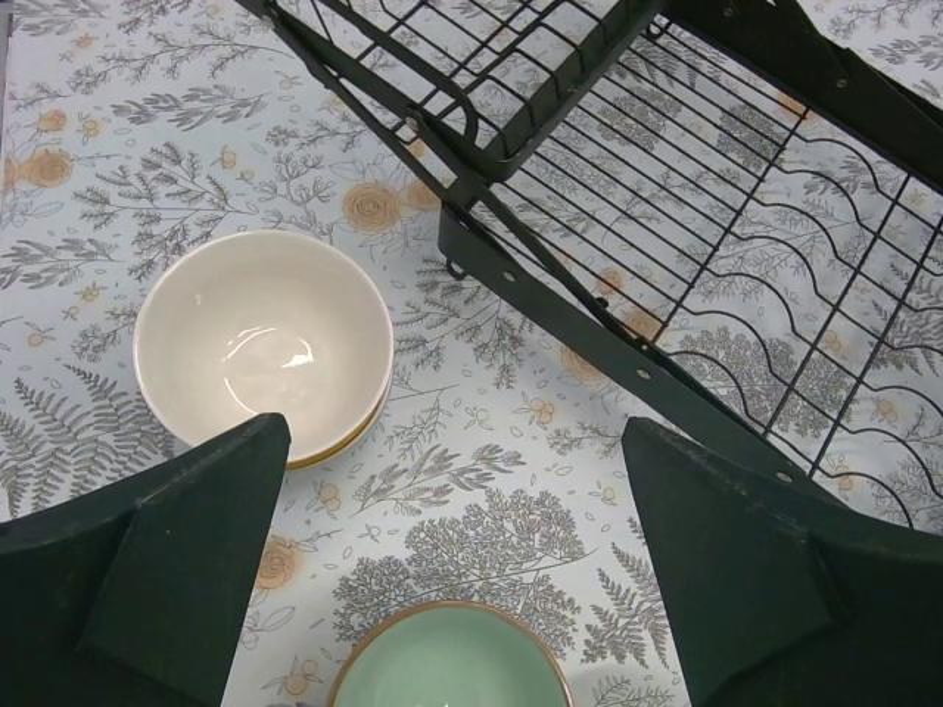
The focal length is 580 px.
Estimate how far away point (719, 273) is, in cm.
41.6
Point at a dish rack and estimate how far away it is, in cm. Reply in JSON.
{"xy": [656, 168], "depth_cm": 43.5}
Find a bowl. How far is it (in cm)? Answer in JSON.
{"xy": [263, 323], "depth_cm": 30.8}
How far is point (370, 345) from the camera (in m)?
0.29
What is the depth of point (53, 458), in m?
0.34
